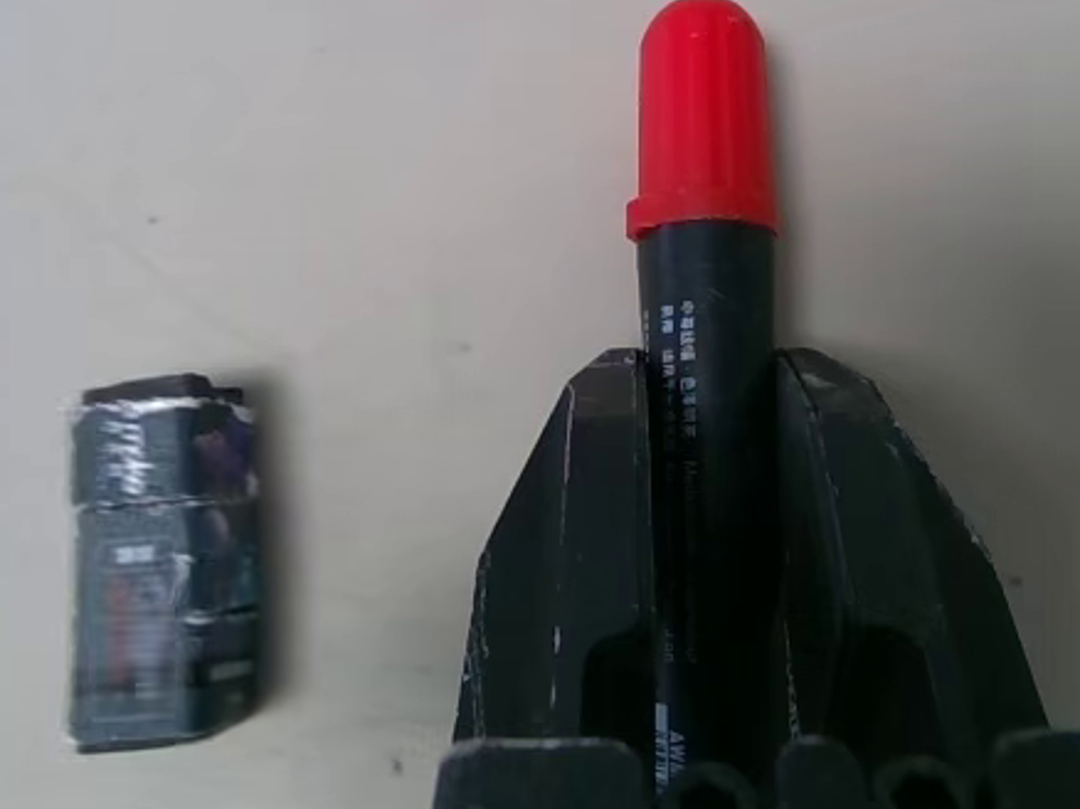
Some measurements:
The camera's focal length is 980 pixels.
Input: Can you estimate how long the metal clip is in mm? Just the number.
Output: 43
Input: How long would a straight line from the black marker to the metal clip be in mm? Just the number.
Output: 67
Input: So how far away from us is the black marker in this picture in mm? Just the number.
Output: 115
